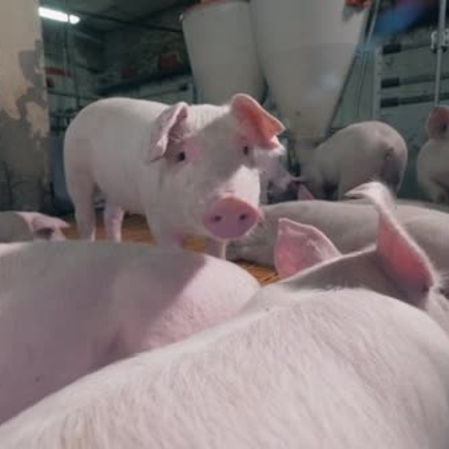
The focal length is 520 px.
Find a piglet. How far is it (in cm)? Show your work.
Position in the image: (169, 166)
Edges: (64, 166), (257, 169)
Apparent size = sqrt((257 - 64)^2 + (169 - 166)^2) = 193 px
Actual size: about 54.8 cm
Depth = focal length * actual size / apparent size = 520 * 54.8 / 193 = 147.6 cm
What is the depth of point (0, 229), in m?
1.883
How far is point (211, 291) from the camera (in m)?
1.119
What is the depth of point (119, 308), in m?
1.076
